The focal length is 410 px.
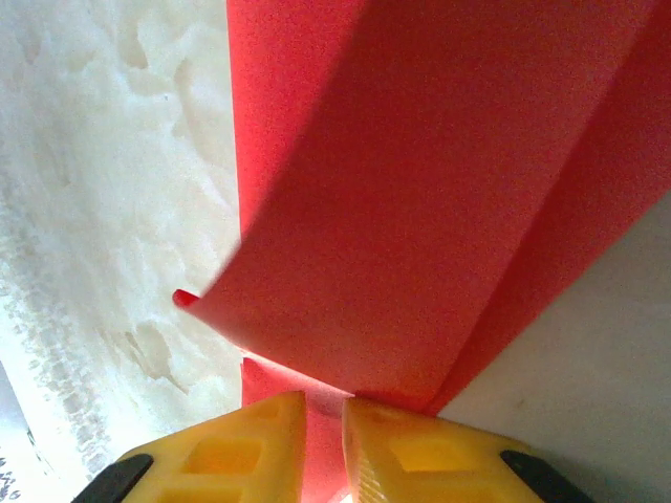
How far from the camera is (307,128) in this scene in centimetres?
7.2

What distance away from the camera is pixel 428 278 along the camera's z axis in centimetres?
6.6

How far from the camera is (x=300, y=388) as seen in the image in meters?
0.10

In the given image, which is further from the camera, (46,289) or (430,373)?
(46,289)

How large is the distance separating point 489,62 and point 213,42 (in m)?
0.06

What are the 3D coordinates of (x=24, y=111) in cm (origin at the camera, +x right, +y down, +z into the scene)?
(-13.0, -6.0, 17.0)

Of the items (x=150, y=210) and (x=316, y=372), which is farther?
(x=150, y=210)

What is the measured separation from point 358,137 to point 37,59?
143 mm

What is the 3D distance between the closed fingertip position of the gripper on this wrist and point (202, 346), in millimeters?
57

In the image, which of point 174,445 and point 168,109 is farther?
point 168,109

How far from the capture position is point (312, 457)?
0.10 metres

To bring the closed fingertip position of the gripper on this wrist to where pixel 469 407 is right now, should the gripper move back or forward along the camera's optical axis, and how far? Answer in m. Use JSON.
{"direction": "back", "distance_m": 0.023}

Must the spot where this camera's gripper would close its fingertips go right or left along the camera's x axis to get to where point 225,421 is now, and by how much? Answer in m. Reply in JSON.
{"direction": "left", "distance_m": 0.021}

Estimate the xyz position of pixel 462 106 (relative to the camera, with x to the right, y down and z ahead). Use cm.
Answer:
(1.7, -2.0, 5.5)

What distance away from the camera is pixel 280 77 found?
0.239 feet

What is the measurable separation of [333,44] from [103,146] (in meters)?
0.10

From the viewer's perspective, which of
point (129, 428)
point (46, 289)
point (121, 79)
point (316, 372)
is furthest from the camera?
point (46, 289)

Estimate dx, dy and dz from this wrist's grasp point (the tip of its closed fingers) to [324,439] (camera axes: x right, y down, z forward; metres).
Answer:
(-0.003, 0.009, 0.005)

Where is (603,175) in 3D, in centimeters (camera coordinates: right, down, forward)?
(3.2, -1.0, 4.8)

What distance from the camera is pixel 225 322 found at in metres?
0.11

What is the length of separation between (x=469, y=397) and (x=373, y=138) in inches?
1.81

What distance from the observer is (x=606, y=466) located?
0.191 ft

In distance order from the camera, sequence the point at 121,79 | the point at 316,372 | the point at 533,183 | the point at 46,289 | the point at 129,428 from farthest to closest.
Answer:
the point at 46,289 > the point at 129,428 > the point at 121,79 > the point at 316,372 > the point at 533,183

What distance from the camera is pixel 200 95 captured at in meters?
0.09

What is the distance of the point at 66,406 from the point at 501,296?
14.91 inches

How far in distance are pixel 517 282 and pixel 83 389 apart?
11.64 inches

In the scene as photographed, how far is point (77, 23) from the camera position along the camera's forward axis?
117mm
